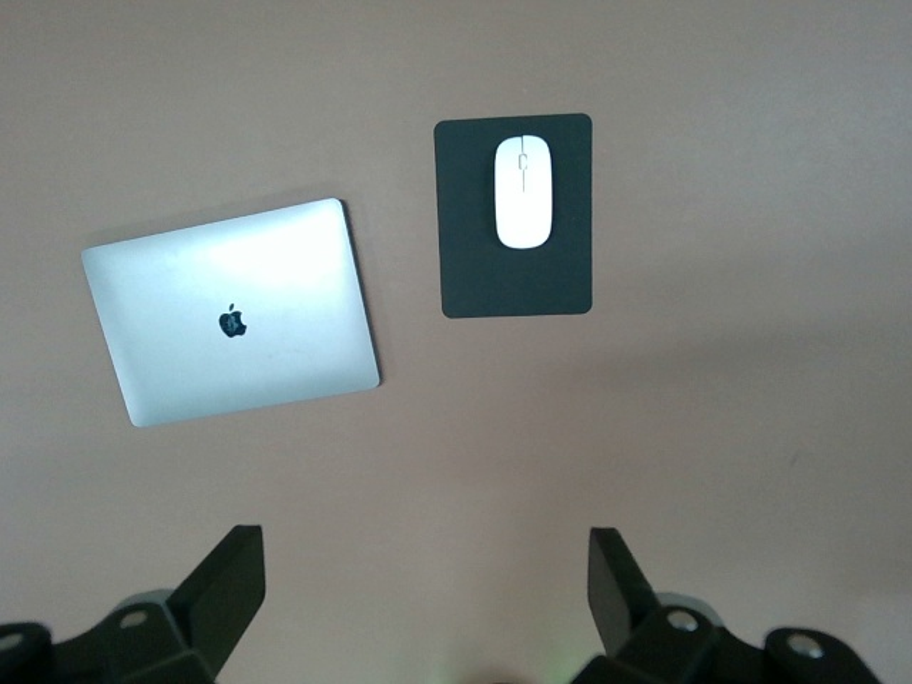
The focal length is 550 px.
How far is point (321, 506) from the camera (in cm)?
66.7
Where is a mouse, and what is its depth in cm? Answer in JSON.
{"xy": [523, 156], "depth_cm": 55.9}
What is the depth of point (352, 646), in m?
0.703
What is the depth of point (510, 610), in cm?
68.3
